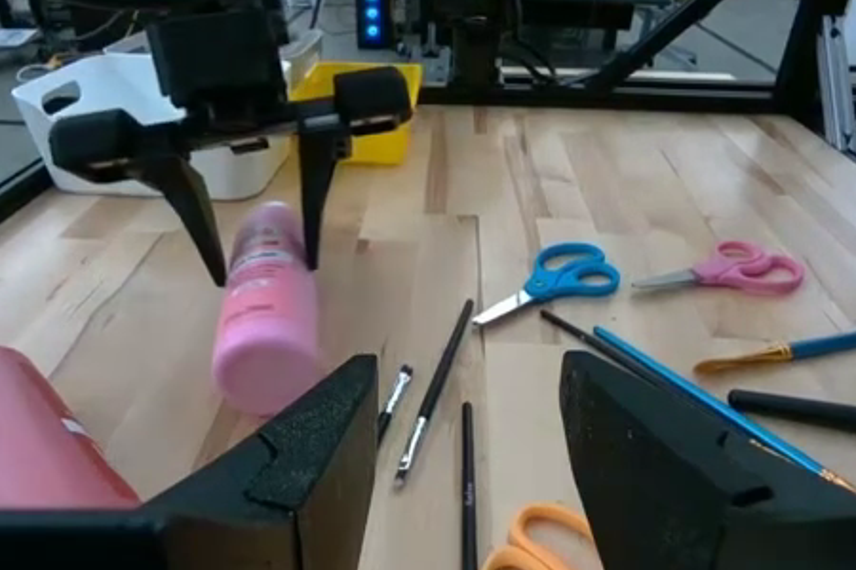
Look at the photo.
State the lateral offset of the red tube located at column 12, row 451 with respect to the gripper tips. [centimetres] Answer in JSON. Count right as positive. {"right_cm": -15.1}
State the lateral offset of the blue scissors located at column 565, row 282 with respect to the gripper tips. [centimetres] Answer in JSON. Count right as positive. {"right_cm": 8.4}
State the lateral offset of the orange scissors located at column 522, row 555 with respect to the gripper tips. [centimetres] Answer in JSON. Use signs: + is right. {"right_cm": 3.0}
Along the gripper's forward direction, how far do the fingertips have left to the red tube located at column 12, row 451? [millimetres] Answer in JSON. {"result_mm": 81}
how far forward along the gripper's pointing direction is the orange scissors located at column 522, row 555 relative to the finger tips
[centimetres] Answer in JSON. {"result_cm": 8.6}
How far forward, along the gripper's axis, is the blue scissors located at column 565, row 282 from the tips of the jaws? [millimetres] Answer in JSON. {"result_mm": 271}
